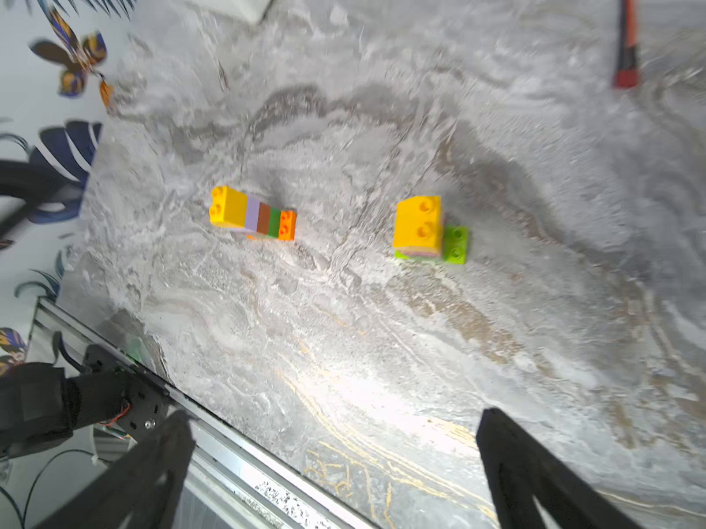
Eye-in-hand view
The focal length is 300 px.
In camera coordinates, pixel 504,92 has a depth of 28cm.
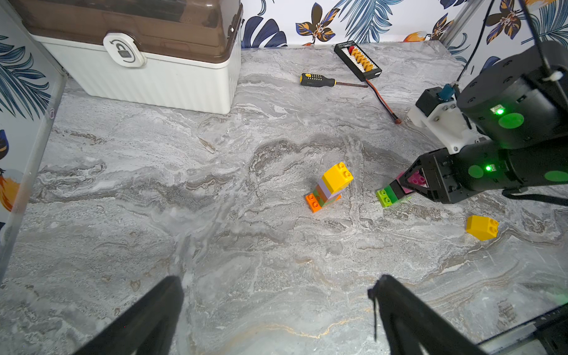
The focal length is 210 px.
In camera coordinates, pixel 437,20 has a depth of 69cm.
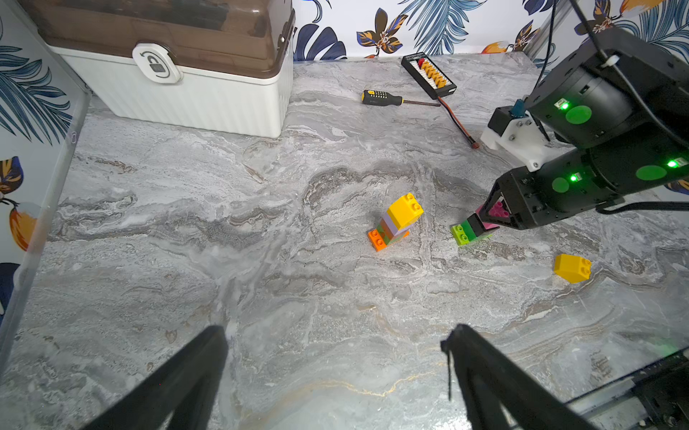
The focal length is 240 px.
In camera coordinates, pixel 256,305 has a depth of 33cm.
